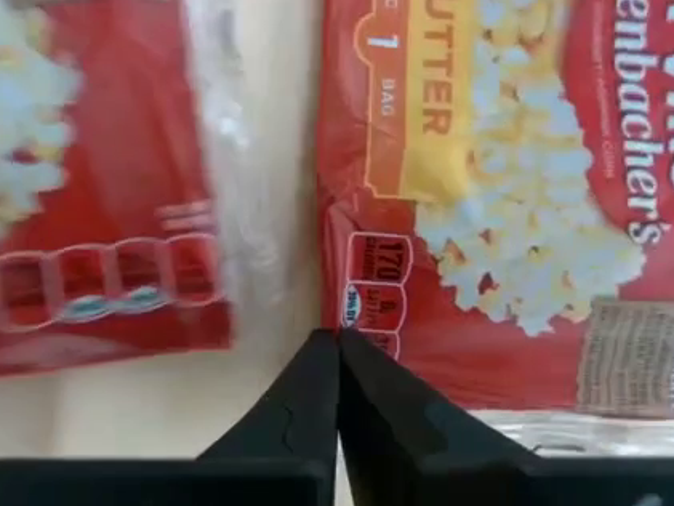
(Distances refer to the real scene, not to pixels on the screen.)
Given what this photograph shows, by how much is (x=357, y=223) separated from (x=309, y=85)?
0.096ft

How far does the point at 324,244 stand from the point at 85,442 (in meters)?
0.063

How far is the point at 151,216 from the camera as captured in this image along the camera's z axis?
0.306 feet

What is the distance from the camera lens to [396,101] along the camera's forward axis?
105mm

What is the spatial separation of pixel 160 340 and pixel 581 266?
3.55 inches

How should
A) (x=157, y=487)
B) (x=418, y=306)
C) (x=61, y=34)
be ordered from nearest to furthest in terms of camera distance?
(x=157, y=487) < (x=61, y=34) < (x=418, y=306)

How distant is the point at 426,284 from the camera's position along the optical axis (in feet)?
0.356

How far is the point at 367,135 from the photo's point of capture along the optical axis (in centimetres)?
10.4

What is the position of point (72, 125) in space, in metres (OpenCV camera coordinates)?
(-0.048, -0.023, 0.090)

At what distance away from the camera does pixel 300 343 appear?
11.0 cm

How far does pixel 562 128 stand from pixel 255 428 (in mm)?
89

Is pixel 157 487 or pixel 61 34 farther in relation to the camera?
pixel 61 34

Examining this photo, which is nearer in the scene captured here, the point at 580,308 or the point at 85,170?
the point at 85,170

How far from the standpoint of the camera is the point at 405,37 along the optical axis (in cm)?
10.6

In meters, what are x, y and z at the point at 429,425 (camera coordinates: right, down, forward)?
(0.012, 0.022, 0.066)

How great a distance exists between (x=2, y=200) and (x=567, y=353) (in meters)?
0.119

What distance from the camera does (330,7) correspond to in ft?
0.336

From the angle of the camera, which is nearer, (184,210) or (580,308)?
(184,210)

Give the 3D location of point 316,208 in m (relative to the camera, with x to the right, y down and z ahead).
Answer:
(-0.005, -0.009, 0.107)

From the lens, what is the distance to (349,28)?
103 mm

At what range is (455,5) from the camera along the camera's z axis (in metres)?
0.107

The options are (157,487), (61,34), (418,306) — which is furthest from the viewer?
(418,306)

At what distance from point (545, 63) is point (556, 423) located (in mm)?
78
